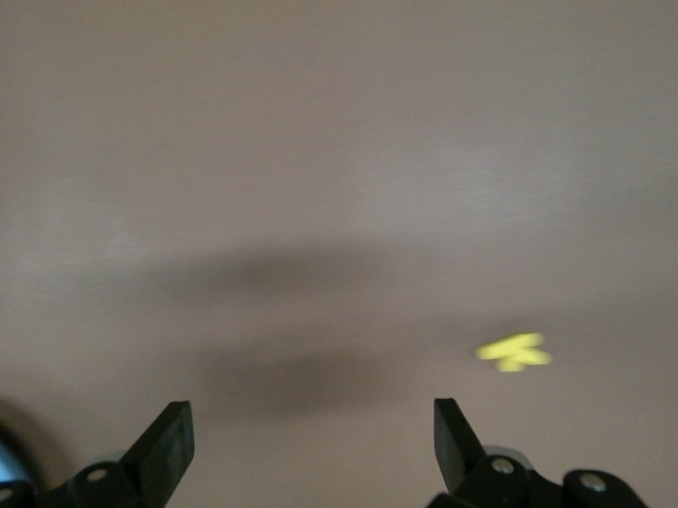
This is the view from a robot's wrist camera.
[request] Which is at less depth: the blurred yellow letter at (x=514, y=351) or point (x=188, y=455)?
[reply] Checking the blurred yellow letter at (x=514, y=351) against point (x=188, y=455), the one with less depth is point (x=188, y=455).
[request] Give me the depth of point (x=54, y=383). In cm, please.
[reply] From the lens, point (x=54, y=383) is about 27.8 cm away.
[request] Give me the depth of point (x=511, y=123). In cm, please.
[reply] The camera depth at point (x=511, y=123) is 24.4 cm.
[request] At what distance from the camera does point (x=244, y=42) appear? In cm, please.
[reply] Seen from the camera, point (x=244, y=42) lies at a depth of 25.2 cm.
